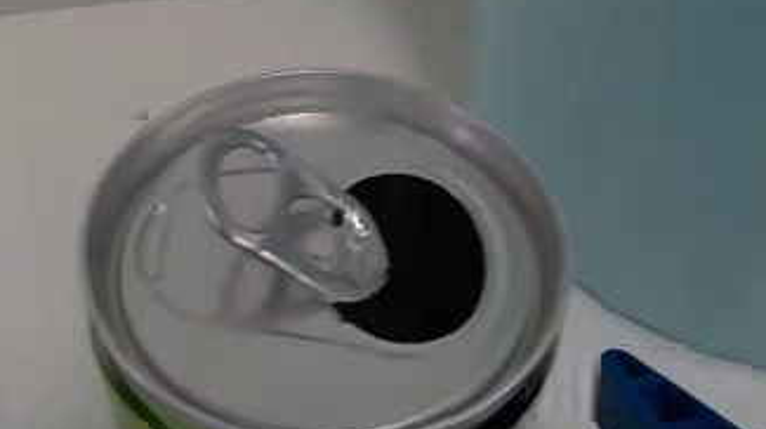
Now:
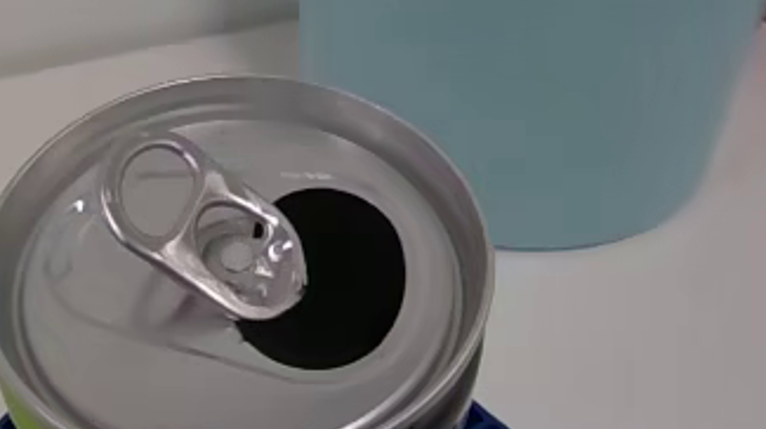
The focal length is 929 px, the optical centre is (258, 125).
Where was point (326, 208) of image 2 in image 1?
moved
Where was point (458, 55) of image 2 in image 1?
[749, 93]
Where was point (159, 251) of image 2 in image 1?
moved
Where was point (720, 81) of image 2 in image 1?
out of view
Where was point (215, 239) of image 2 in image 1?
moved
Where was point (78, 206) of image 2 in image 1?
moved
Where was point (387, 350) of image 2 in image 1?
moved
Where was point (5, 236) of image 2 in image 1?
moved
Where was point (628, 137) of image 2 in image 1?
out of view
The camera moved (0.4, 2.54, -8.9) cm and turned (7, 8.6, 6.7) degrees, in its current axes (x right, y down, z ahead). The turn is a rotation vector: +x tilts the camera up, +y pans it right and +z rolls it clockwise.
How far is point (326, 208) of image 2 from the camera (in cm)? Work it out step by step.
Match in image 1: it moved, so can't triangulate
Estimated depth ~ 11.2 cm
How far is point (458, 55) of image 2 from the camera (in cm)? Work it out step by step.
Match in image 1: (749, 93)
Lens distortion: small
With the camera's turn undone = (749, 93) rotated by (-7, -8.6, -6.7) degrees = (583, 159)
Shift in x = 583 - 458 = 125 px
Pixels from centre = 583 - 258 = 325 px
Depth = (focal length * move right - pixels from centre * move ahead) / shift = (929 * 0.4 - 325 * (-8.9)) / 125 = (371.6 - (-2892.5)) / 125 = 3264.1 / 125 = 26.1 cm
